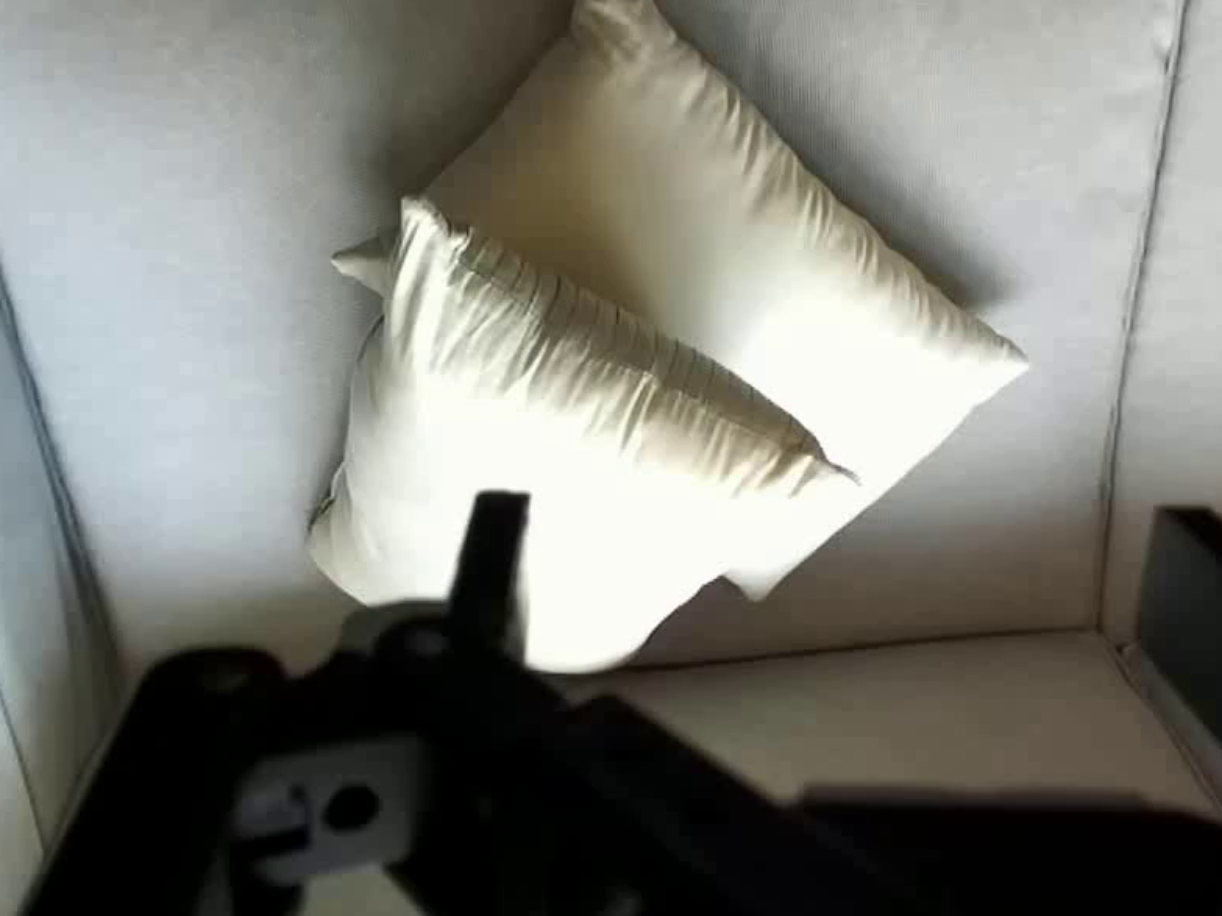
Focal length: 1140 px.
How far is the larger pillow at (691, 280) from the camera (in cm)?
77.4
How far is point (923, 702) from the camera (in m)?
0.949
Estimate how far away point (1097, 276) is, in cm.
89.9
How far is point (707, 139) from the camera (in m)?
0.701
